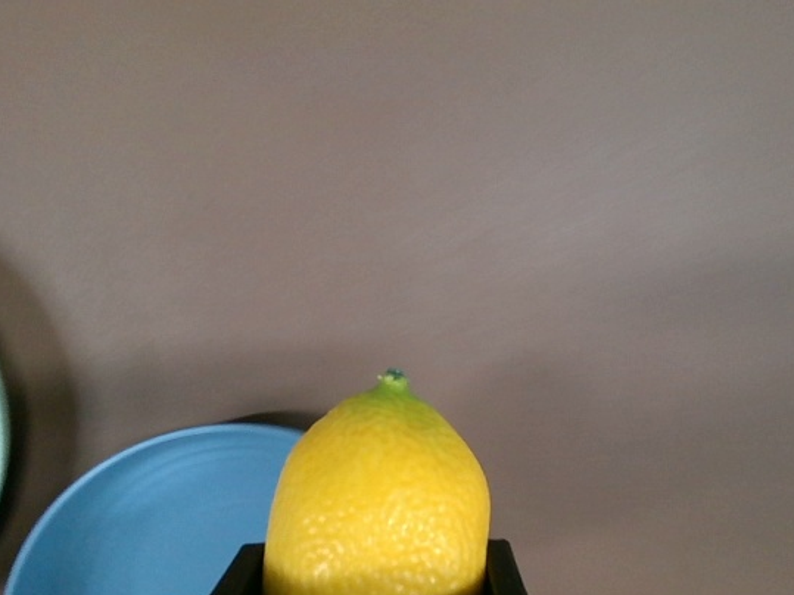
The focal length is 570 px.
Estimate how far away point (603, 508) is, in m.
0.271
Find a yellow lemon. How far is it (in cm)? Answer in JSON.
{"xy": [376, 532], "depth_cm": 12.8}
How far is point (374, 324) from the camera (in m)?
0.257
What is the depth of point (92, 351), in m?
0.250
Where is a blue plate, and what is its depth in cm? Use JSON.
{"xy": [146, 547], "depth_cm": 25.0}
